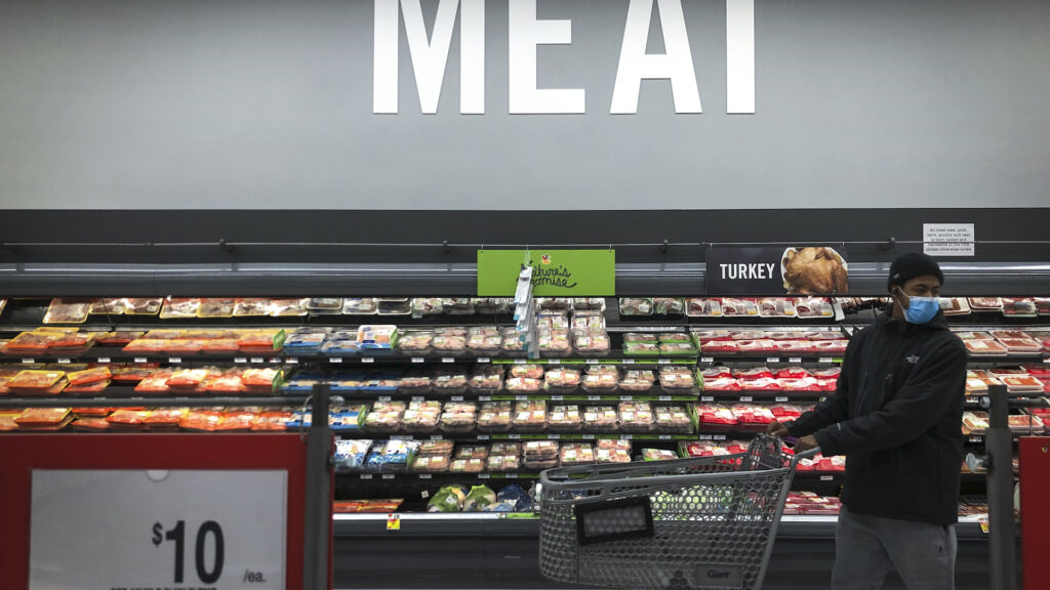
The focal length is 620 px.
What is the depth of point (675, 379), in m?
4.062
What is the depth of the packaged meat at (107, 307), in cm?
431.2
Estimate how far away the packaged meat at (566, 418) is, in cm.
399.8
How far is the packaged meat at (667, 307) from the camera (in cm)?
436.7
